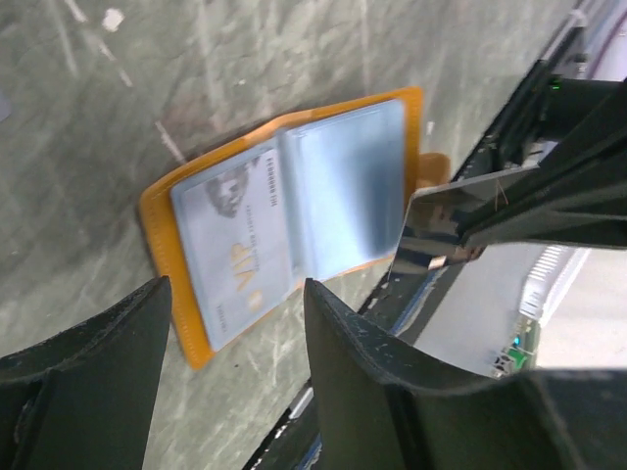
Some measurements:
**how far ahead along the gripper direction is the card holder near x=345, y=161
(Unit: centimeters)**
8.5

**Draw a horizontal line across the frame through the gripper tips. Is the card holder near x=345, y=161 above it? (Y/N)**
Y.

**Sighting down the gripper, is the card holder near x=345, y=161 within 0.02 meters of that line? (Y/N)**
N.

